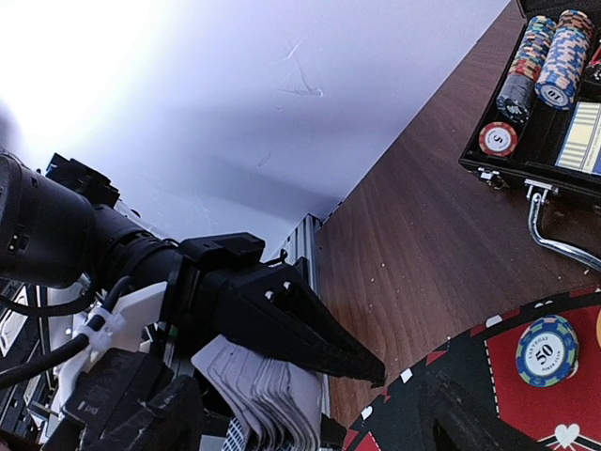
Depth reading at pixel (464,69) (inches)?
Around 15.5 inches.
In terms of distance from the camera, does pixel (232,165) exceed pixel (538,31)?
Yes.
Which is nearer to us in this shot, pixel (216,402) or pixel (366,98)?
Pixel (216,402).
